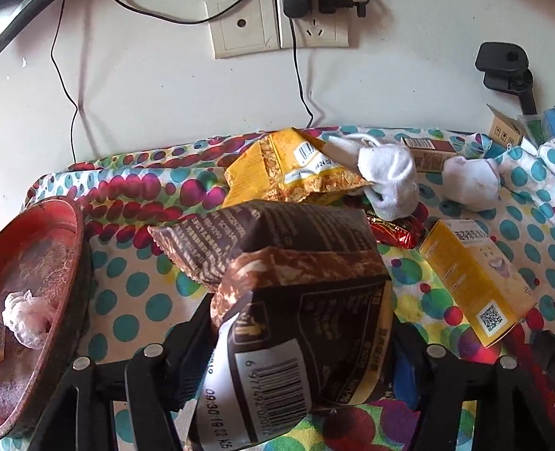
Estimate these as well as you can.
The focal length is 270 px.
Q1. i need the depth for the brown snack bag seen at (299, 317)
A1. 7.1 cm

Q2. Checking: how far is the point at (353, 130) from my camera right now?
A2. 33.7 cm

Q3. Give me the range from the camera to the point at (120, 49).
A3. 26.7 cm

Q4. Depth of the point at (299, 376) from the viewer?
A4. 6.8 cm

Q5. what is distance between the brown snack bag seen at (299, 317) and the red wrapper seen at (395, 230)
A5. 14.4 cm

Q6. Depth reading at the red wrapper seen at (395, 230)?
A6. 18.7 cm

